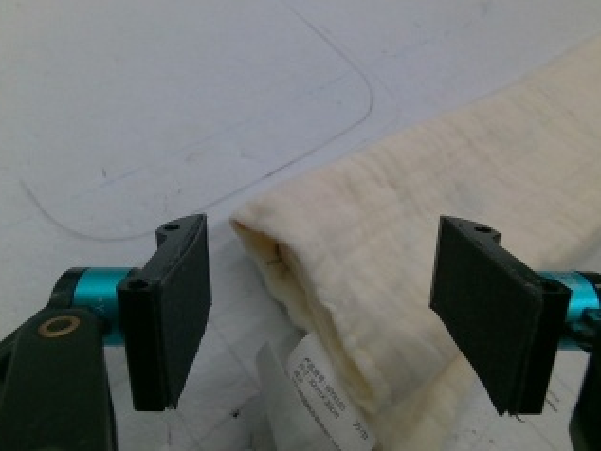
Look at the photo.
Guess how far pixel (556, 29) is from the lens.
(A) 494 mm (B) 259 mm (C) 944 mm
(B)
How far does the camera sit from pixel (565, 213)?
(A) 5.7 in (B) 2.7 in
(A)
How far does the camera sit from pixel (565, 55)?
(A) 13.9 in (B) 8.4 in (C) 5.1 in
(B)
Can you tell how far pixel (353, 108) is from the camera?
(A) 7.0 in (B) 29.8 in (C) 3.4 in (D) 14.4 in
(A)
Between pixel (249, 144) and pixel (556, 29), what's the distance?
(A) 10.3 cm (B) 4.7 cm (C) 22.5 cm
(C)
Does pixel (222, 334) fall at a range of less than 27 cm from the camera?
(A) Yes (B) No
(A)
